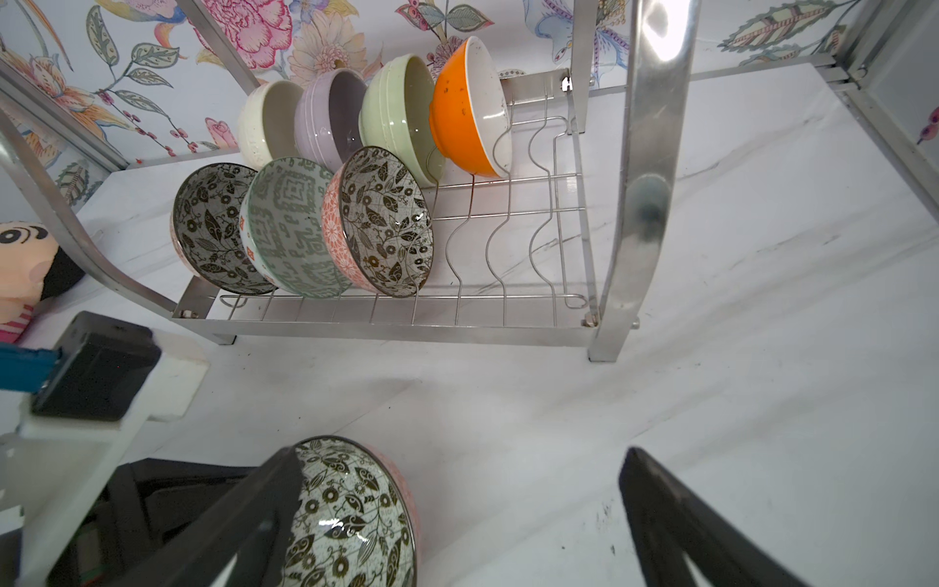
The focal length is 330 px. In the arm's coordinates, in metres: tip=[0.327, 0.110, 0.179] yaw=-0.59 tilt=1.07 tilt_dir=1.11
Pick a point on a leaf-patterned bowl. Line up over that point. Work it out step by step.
Leaf-patterned bowl: at (353, 539)
Going straight down, the gripper lands at: (508, 492)
Offset right in the image ≈ -0.096 m
Offset up in the image ≈ -0.023 m
Image right, in the arm's axes = (cos(yaw), sin(yaw)) = (cos(-0.59), sin(-0.59)) = (0.831, -0.556)
Image up, in the arm's axes = (-sin(yaw), cos(yaw)) = (0.556, 0.831)
Move = offset right * image right + offset up * image up = -0.096 * (0.831, -0.556) + (-0.023) * (0.556, 0.831) = (-0.093, 0.034) m
New position = tip + move = (0.327, 0.110) + (-0.093, 0.034) = (0.234, 0.144) m
Distance to move = sqrt((-0.093)^2 + 0.034^2) = 0.099 m
Lined up already (within 0.02 m)? 0.099 >= 0.02, so no
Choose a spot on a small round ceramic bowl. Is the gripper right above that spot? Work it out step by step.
Small round ceramic bowl: at (467, 106)
Going straight down, the gripper lands at: (508, 492)
Offset right in the image ≈ 0.001 m
Offset up in the image ≈ 0.243 m
Image right, in the arm's axes = (cos(yaw), sin(yaw)) = (cos(-0.59), sin(-0.59)) = (0.831, -0.556)
Image up, in the arm's axes = (-sin(yaw), cos(yaw)) = (0.556, 0.831)
Move = offset right * image right + offset up * image up = 0.001 * (0.831, -0.556) + 0.243 * (0.556, 0.831) = (0.136, 0.201) m
New position = tip + move = (0.327, 0.110) + (0.136, 0.201) = (0.463, 0.311) m
Distance to move = sqrt(0.136^2 + 0.201^2) = 0.243 m
Lined up (within 0.02 m)? 0.243 >= 0.02, so no
